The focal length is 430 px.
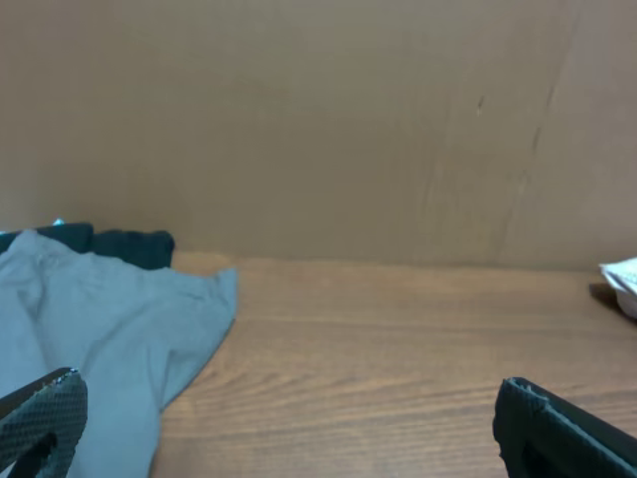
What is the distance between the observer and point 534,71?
57.9cm

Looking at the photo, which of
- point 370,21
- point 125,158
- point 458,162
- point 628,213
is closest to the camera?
point 370,21

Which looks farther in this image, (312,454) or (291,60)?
(291,60)

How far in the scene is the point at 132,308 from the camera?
1.545 ft

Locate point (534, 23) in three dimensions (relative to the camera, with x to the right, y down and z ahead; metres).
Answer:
(0.269, -0.269, 0.550)

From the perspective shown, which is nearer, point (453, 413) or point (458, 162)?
point (453, 413)

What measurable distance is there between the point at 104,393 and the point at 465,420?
0.329m

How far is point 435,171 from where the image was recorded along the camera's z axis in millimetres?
630

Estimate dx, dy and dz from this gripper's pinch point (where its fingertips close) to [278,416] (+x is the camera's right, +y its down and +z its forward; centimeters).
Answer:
(-3.1, 12.9, 29.9)

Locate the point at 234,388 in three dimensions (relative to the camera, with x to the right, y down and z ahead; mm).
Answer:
(-83, 146, 417)

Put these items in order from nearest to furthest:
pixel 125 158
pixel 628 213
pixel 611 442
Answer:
pixel 611 442 < pixel 125 158 < pixel 628 213

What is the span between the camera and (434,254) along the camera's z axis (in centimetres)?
69.9

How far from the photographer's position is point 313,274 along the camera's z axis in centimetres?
63.3

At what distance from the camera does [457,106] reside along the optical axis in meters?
0.587

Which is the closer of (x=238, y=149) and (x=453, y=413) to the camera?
(x=453, y=413)

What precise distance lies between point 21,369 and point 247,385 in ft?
0.642

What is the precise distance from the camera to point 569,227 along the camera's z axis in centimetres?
70.6

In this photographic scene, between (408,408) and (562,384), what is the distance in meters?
0.188

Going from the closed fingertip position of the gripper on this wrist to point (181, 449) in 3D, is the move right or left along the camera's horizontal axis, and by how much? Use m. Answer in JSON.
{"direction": "left", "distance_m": 0.108}

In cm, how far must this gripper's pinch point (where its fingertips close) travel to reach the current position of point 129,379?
32.2

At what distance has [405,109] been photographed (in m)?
0.580

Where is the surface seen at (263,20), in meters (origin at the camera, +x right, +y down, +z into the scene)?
(-0.066, -0.261, 0.511)

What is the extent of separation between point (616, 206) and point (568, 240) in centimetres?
8.5

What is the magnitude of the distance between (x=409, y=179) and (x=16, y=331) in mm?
507

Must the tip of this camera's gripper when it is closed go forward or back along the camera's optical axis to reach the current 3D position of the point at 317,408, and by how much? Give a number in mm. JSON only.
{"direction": "forward", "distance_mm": 313}

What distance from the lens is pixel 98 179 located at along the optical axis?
0.588 meters

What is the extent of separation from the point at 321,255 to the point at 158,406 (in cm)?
37.4
